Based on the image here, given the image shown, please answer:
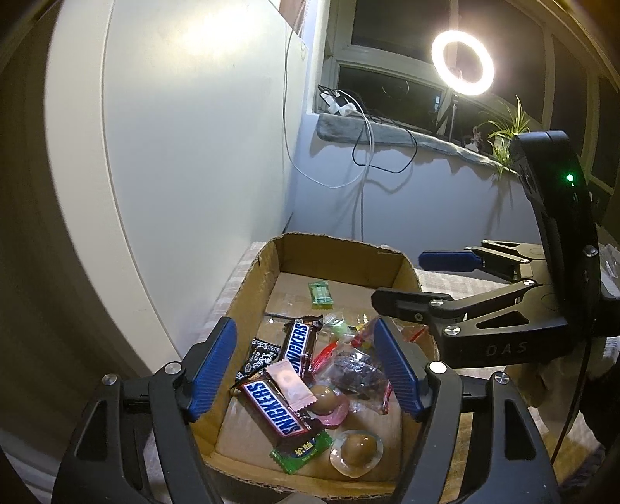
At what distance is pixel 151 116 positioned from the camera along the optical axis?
11.2 cm

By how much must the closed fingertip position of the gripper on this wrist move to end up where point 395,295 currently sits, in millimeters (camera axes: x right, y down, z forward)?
(54, -12, 5)

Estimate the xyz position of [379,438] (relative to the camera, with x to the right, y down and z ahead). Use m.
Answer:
(0.061, 0.149, 0.149)

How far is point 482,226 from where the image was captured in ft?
2.192

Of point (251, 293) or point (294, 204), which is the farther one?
point (294, 204)

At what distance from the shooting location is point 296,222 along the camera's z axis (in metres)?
0.793

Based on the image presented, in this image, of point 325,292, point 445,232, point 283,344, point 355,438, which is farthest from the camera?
point 445,232

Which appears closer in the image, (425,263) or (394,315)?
(394,315)

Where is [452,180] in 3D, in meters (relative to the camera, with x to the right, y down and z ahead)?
(0.456, -0.240, 0.616)

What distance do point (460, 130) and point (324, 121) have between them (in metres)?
1.095

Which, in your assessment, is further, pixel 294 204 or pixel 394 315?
pixel 294 204

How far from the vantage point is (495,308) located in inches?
3.44

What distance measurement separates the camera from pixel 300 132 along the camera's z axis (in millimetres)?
621

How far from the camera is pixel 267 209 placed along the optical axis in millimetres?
463

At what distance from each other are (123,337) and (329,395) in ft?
0.530

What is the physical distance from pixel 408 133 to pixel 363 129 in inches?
5.24

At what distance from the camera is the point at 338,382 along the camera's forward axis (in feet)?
0.608

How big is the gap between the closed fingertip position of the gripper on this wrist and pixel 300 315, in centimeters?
13.1

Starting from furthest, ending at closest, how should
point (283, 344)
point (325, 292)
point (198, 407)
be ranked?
1. point (325, 292)
2. point (283, 344)
3. point (198, 407)

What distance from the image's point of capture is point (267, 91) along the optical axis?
304 mm

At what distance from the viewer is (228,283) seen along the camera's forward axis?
0.313 meters

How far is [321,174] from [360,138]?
161mm

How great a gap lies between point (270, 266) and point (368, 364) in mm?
157

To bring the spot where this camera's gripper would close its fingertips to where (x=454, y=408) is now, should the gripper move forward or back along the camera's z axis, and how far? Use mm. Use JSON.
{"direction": "back", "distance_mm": 81}

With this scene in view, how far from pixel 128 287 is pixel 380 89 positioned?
4.865 ft

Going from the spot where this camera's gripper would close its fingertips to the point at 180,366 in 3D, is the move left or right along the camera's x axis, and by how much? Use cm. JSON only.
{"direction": "left", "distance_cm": 4.6}

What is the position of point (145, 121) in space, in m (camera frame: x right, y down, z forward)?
(-0.102, -0.087, 0.108)
